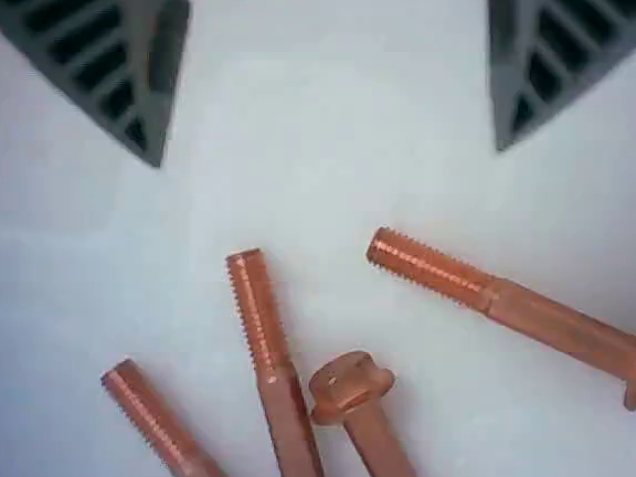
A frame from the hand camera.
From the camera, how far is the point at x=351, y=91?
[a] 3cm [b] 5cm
[b]
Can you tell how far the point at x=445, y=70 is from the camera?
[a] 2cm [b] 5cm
[b]
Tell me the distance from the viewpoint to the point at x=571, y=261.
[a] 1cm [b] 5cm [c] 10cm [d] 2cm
[b]
